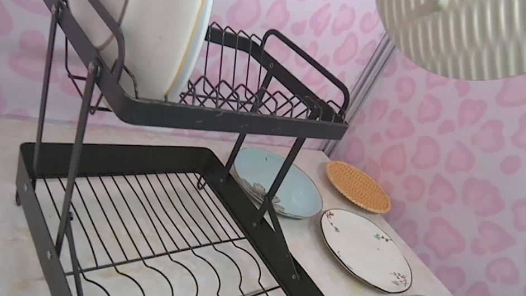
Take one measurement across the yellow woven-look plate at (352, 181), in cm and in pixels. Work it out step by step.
Physical size ≈ 17.8 cm
Edge pixels: (327, 165), (389, 209)
Size in the image = √((389 - 327)² + (209 - 165)²) = 76 px
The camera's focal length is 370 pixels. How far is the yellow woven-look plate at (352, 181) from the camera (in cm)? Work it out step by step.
Distance from the camera = focal length · physical size / size in the image = 370 · 17.8 / 76 = 86.7 cm
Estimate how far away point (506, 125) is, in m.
0.75
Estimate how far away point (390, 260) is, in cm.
73.3
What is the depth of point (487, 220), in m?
0.78
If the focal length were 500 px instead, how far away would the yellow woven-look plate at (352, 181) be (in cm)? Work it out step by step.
Distance from the camera = focal length · physical size / size in the image = 500 · 17.8 / 76 = 117.1 cm
